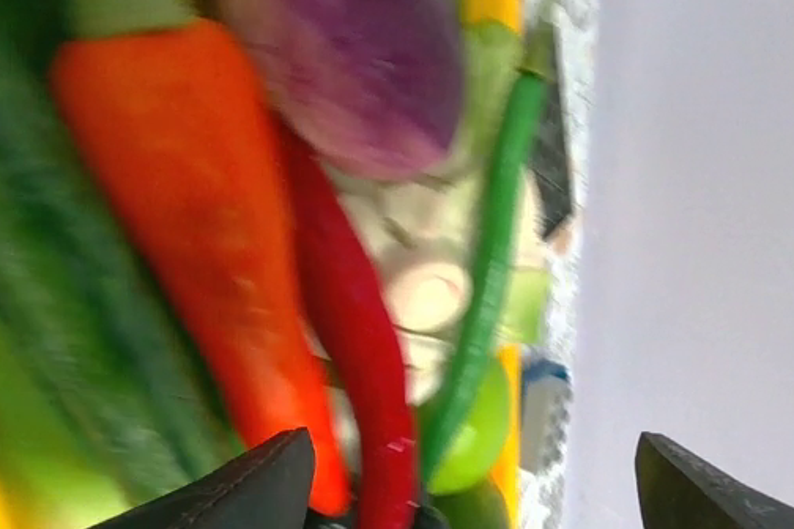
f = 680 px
How far away from the fingertips is the carrot seen at x=204, y=230? Answer in m. Format: JSON
Answer: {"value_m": 0.076}
Is the red chilli seen at x=361, y=372 right of the gripper or left of it? Format: JSON
Answer: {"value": "left"}
What's the distance from the claw tips to the purple onion seen at x=361, y=59? Answer in m. Format: JSON
Answer: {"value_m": 0.097}
